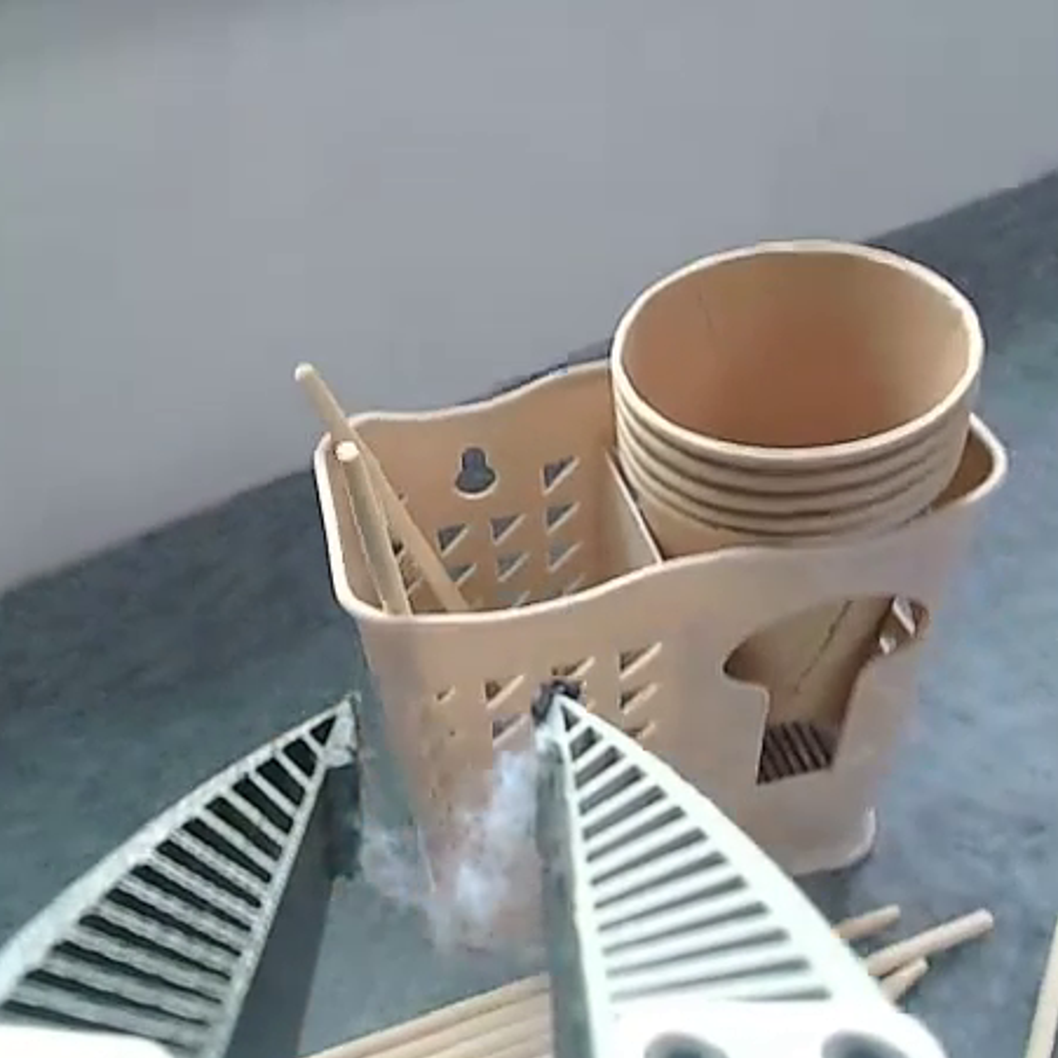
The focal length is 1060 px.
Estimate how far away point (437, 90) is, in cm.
42.0
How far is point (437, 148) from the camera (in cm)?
43.6
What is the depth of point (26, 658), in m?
0.455
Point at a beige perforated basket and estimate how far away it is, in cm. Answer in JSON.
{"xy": [540, 533], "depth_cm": 29.6}
